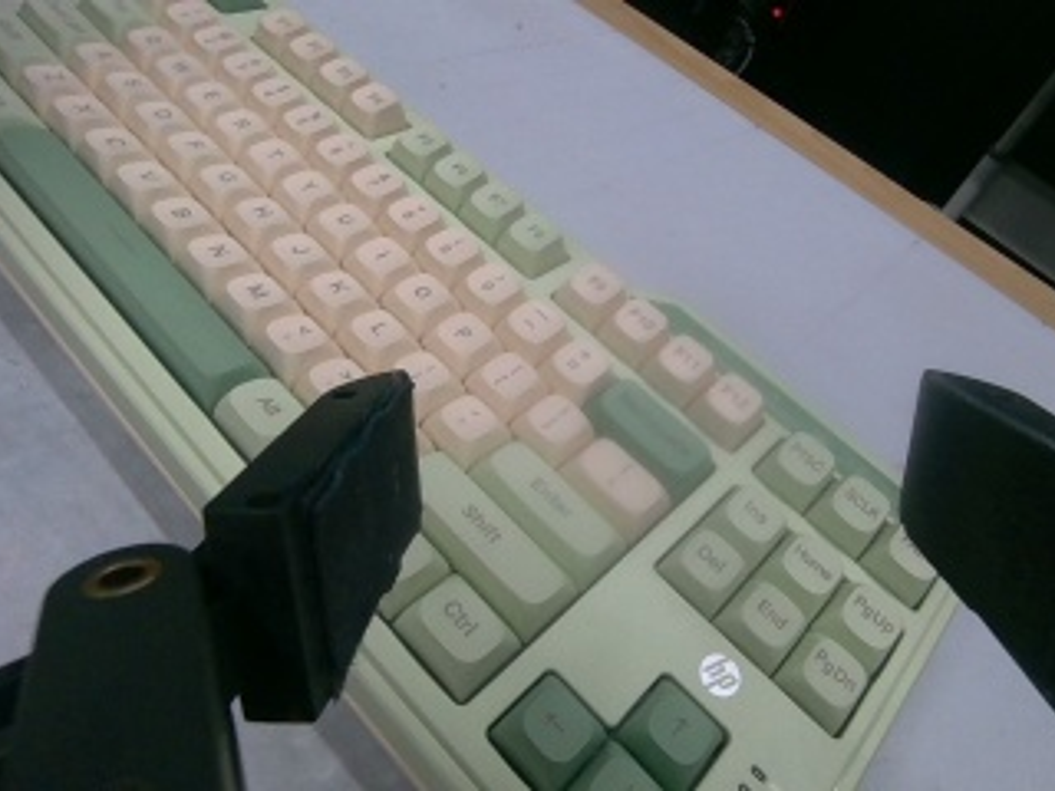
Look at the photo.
Operator: Would the left-right distance between the green space bar and the ctrl key at <450, 627> start shrinking if the green space bar rolled toward the right of the picture?
Robot: Yes
Operator: If I put my fingers on the left side of the green space bar, from the camera's view, are they between the green space bar and the ctrl key at <450, 627>?
Robot: No
